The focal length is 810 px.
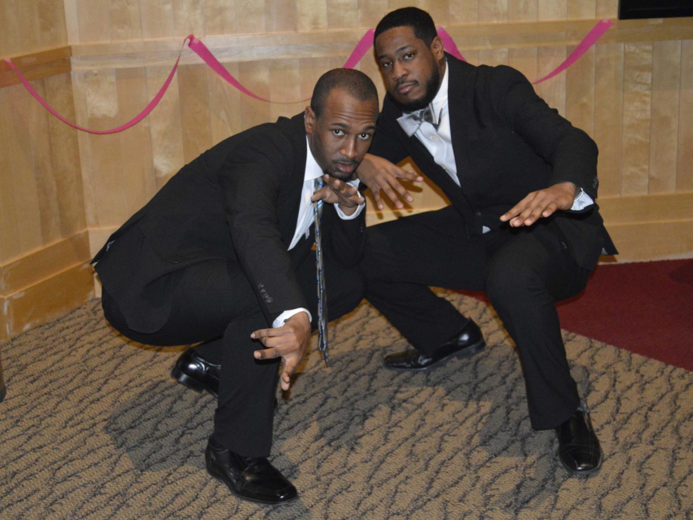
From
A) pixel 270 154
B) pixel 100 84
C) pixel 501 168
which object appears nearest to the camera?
pixel 270 154

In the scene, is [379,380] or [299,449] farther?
[379,380]

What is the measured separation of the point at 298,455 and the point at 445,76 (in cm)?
135

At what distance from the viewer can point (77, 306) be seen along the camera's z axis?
3.71 m

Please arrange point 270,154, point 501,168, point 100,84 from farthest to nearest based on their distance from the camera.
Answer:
point 100,84 → point 501,168 → point 270,154

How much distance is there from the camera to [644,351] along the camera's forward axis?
3.10 meters

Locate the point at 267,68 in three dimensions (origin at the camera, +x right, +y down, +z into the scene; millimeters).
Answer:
(-364, -882, 3707)

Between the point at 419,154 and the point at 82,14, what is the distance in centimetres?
173

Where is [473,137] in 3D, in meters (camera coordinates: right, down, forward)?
(0.42, -0.41, 2.69)

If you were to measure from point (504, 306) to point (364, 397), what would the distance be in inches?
27.3

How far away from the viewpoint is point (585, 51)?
3771 mm

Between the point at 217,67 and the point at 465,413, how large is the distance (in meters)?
1.95

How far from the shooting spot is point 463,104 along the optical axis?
2701 mm

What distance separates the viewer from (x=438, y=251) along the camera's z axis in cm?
289

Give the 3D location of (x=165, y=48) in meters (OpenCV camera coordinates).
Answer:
(-0.81, -0.95, 3.61)

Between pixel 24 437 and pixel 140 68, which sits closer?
pixel 24 437

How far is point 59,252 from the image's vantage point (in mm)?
3605

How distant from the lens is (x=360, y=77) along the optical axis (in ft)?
7.63

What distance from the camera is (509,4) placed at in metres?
3.72

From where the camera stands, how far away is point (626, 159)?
3959 millimetres

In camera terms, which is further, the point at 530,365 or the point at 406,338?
the point at 406,338

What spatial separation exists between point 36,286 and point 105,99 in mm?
893

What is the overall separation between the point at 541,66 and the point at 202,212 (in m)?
2.10
